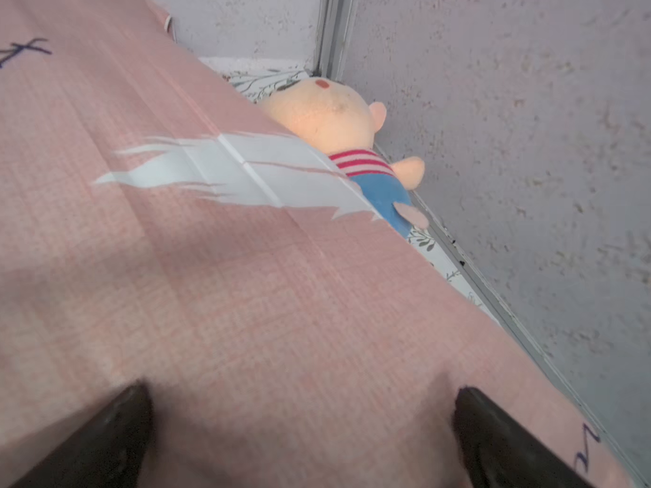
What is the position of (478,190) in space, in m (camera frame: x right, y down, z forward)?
(0.153, -0.051, 0.330)

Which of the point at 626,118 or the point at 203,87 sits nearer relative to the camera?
the point at 203,87

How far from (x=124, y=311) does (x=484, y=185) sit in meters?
0.325

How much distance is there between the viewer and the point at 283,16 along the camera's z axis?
0.442 m

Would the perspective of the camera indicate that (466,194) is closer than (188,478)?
No

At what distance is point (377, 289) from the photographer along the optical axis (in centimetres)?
13.4

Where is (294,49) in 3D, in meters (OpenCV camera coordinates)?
(-0.049, -0.283, 0.480)

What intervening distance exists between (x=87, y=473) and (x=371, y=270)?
108 mm

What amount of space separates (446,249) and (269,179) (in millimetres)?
252

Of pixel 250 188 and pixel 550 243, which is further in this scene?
pixel 550 243

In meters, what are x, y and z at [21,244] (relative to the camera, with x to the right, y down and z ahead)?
(-0.095, 0.000, 0.093)

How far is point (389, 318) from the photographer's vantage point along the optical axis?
0.126 metres

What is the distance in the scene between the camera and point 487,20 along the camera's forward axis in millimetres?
285

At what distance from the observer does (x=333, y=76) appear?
503 millimetres

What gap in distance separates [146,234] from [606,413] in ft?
1.138

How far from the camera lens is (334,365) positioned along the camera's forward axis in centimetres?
10.8

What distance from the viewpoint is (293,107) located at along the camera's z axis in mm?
242

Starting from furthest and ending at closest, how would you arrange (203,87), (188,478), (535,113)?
1. (535,113)
2. (203,87)
3. (188,478)

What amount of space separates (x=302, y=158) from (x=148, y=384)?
0.128 meters

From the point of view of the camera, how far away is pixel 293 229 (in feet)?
0.452

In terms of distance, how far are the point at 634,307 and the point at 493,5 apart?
246 millimetres

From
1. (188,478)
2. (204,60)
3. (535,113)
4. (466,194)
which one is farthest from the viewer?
(204,60)

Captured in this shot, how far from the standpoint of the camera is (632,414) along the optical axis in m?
0.253
